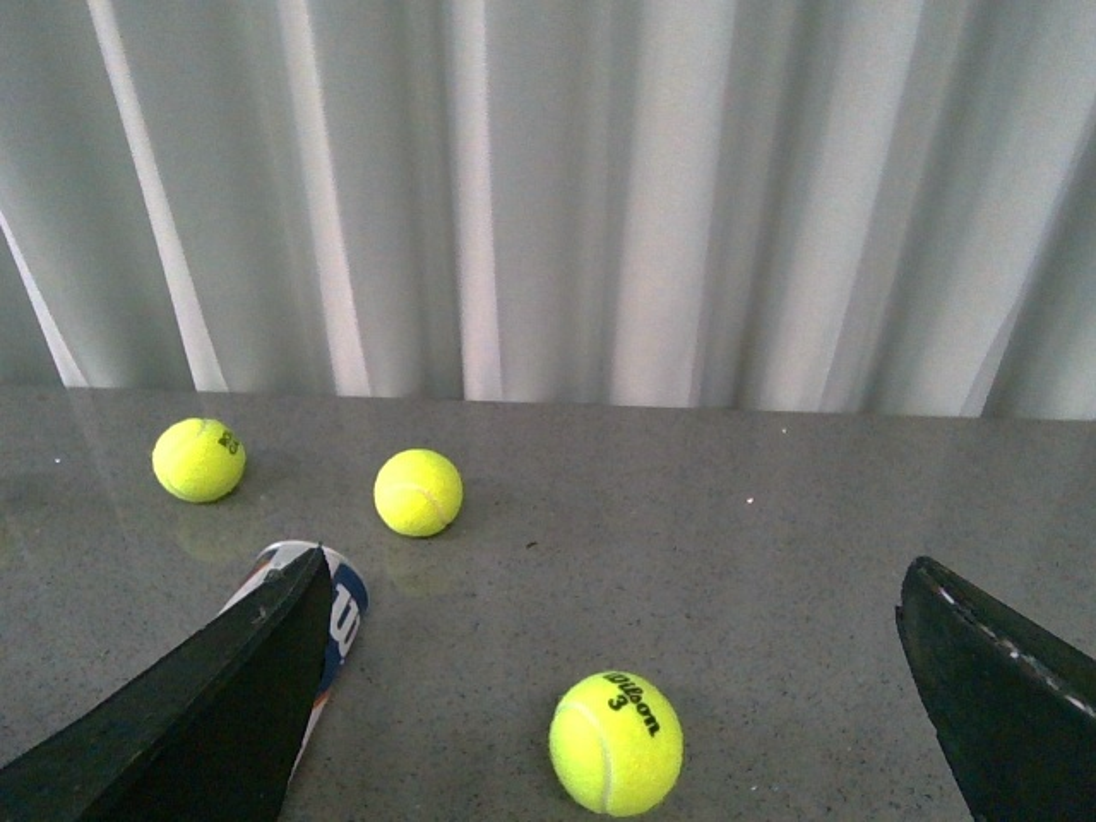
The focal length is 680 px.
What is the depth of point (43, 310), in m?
0.688
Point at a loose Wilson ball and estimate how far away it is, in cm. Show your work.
Position in the image: (613, 742)
Endpoints: (548, 744), (684, 744)
Apparent size = 684 - 548 = 136 px
Actual size ≈ 6.8 cm
Depth = focal length * actual size / apparent size = 680 * 6.8 / 136 = 34.0 cm
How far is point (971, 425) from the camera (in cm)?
71.1
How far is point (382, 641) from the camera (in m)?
0.448
